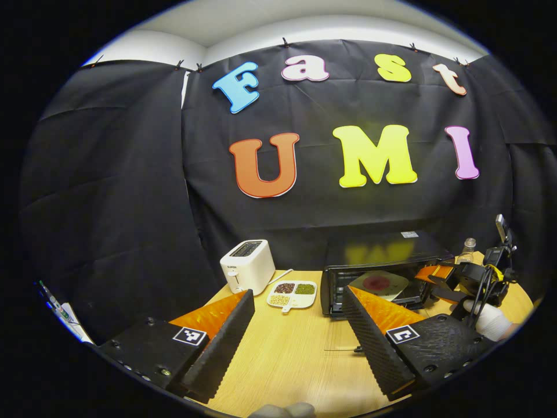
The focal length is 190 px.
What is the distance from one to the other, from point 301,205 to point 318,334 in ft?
1.688

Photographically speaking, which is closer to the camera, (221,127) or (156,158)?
(156,158)

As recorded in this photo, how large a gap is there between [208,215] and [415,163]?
929 mm

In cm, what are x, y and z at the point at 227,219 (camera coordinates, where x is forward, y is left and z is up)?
(77.9, 22.0, -4.9)

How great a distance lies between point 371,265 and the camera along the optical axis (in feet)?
1.093

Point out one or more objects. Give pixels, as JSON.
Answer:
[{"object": "electric oven", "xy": [382, 273]}]

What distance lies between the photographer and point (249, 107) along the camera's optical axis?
72.0cm

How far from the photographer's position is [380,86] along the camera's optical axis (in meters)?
0.555

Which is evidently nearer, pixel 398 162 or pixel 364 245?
pixel 364 245

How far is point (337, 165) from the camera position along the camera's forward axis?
668 mm

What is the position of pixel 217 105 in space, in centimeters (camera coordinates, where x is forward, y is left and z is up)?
(72.7, 30.6, 55.9)

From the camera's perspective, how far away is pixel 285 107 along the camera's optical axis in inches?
27.34

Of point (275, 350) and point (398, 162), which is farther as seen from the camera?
point (398, 162)

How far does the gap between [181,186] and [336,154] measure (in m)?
0.657

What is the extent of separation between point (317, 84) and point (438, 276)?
0.893 meters

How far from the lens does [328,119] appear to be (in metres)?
0.659

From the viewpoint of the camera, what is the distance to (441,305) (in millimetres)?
283

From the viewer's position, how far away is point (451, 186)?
51.3 centimetres
